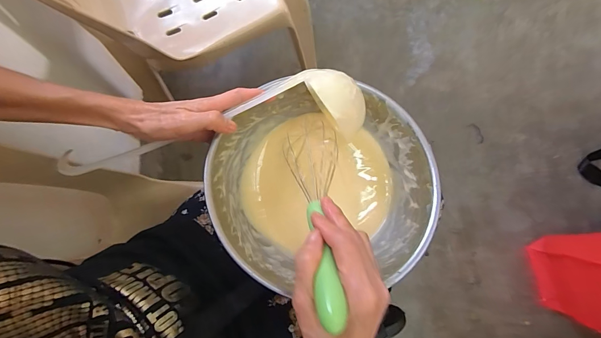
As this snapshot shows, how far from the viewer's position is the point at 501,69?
1026 millimetres

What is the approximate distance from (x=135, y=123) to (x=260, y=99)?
0.425ft

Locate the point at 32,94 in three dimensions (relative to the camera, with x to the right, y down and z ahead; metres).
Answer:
(-0.251, -0.070, 0.290)

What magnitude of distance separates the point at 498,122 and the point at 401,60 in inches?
13.64

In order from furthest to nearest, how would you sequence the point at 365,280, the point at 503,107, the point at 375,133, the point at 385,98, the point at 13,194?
the point at 503,107 > the point at 13,194 > the point at 375,133 > the point at 385,98 > the point at 365,280

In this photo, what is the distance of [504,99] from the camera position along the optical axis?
99.4 cm

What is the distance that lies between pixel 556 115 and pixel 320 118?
3.149 ft

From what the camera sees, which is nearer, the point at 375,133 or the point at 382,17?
the point at 375,133

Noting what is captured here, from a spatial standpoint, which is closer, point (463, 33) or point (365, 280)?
point (365, 280)

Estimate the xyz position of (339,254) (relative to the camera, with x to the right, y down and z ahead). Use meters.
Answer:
(0.028, 0.063, 0.235)

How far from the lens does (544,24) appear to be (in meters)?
1.069

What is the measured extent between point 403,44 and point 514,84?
1.209 feet

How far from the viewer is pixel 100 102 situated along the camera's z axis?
0.309 metres

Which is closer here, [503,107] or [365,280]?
[365,280]

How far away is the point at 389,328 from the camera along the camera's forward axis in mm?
651

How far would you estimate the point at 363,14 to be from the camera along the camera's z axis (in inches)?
41.27

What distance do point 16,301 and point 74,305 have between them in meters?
0.037

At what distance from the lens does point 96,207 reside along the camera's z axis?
695mm

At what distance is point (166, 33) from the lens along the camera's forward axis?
59.1 centimetres

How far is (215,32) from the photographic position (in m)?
0.578

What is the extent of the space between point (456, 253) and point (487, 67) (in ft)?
1.938

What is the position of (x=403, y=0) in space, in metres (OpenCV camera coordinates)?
(0.340, -0.560, 1.057)

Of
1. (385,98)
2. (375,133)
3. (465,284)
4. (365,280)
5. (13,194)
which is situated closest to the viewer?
(365,280)
